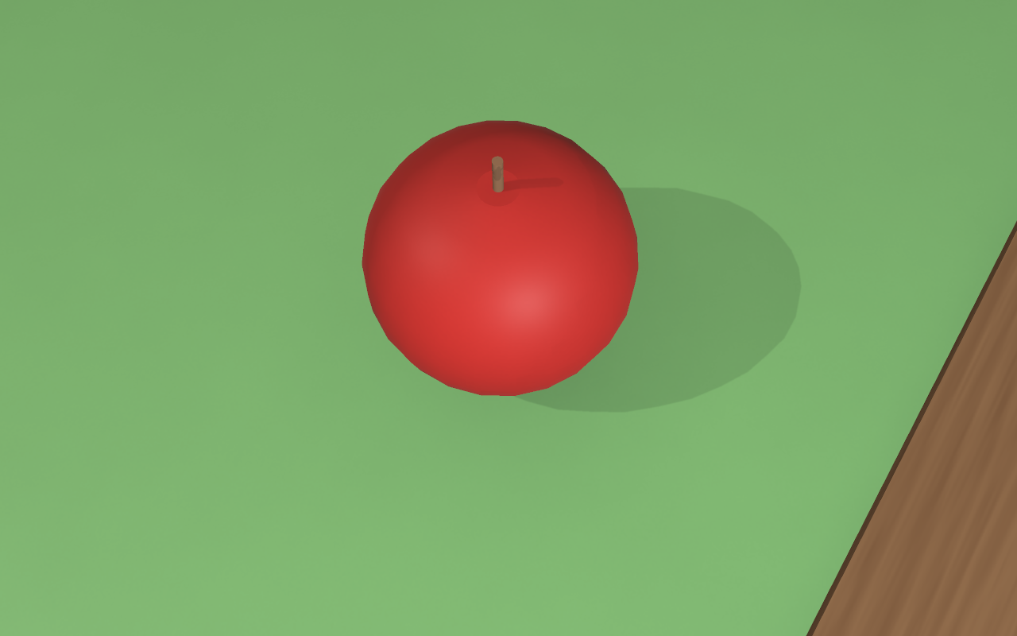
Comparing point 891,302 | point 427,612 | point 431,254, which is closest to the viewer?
point 431,254

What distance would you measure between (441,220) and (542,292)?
1.09 inches

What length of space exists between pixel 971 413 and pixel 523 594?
0.411 ft

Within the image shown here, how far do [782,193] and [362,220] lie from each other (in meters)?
0.126

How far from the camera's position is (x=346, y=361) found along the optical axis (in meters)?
0.271

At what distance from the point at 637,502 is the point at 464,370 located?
0.061 meters

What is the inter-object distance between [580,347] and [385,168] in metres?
0.104

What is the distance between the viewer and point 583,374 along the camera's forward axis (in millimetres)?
269

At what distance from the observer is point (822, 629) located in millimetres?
231

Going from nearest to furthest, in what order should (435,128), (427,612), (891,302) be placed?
(427,612), (891,302), (435,128)

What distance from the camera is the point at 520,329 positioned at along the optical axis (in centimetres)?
21.9

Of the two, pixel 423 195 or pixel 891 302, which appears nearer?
pixel 423 195

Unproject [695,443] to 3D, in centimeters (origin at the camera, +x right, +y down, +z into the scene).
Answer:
(5.0, 3.3, 26.0)

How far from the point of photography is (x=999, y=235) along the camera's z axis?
0.944 feet

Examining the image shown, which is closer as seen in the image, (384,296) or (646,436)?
(384,296)

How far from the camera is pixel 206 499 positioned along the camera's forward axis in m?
0.254

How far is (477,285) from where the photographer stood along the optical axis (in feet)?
0.708

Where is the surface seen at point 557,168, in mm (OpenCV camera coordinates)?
(11, -34, 225)

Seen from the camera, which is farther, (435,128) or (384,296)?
(435,128)

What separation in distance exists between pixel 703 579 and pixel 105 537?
152 millimetres

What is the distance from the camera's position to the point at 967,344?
26.3cm

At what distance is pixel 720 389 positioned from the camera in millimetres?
267

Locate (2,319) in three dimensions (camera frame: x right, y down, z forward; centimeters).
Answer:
(-14.4, 0.1, 27.8)
